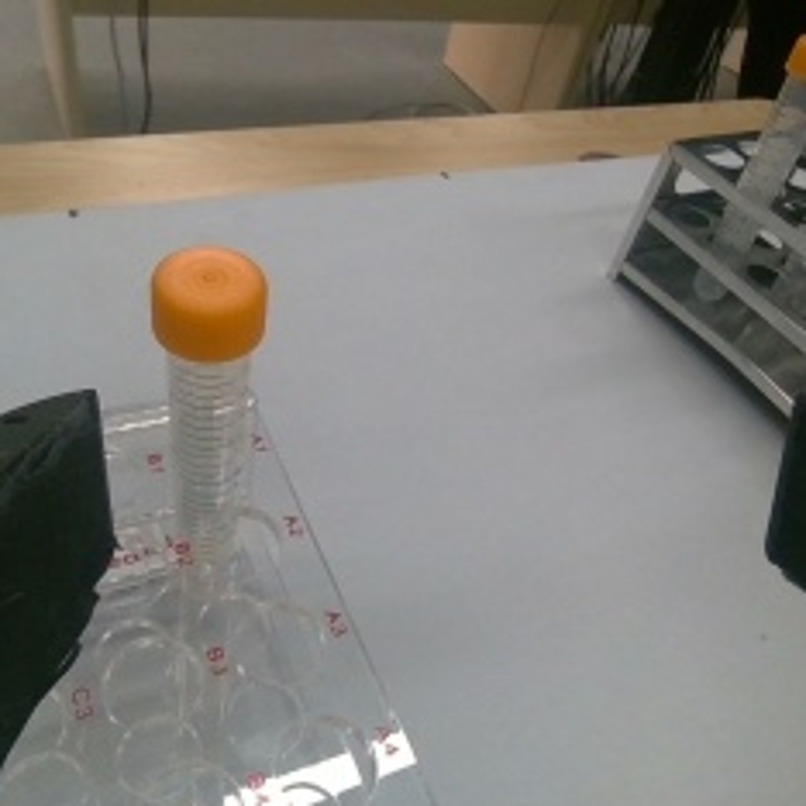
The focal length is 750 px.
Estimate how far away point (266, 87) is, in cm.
200.6
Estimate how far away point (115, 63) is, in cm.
170.1
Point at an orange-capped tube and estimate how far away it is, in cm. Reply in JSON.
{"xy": [208, 291], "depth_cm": 13.2}
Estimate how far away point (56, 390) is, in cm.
26.9
